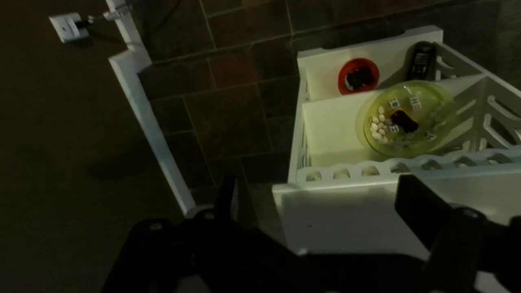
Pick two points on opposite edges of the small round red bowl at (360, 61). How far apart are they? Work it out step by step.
Real size ~ 11.9 cm
Edge pixels: (338, 78), (379, 72)
Apparent size = sqrt((379 - 338)**2 + (78 - 72)**2) = 41 px
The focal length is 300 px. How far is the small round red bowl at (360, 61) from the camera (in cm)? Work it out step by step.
Depth = focal length * real size / apparent size = 300 * 11.9 / 41 = 87.1 cm
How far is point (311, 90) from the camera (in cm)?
100.2
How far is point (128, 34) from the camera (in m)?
1.149
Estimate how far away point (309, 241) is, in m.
0.440
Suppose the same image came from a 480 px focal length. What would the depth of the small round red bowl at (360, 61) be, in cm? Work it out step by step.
Depth = focal length * real size / apparent size = 480 * 11.9 / 41 = 139.3 cm
